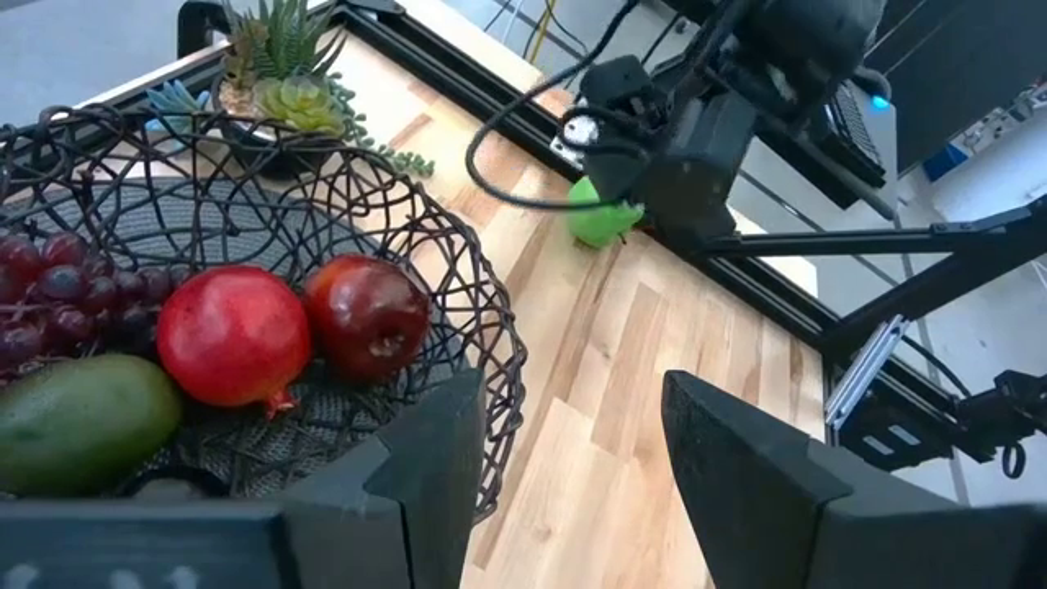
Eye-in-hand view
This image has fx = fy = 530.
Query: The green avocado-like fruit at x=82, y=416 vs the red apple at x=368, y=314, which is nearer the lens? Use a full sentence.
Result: Between the green avocado-like fruit at x=82, y=416 and the red apple at x=368, y=314, the lens is nearest to the green avocado-like fruit.
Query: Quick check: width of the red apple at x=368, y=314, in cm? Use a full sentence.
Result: Measured across, the red apple at x=368, y=314 comes to 8.2 cm.
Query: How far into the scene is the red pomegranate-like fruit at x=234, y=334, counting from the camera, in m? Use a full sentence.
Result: The distance from the camera to the red pomegranate-like fruit at x=234, y=334 is 0.288 m.
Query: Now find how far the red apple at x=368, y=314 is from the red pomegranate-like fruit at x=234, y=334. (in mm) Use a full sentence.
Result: The straight-line distance between the red pomegranate-like fruit at x=234, y=334 and the red apple at x=368, y=314 is 75 mm.
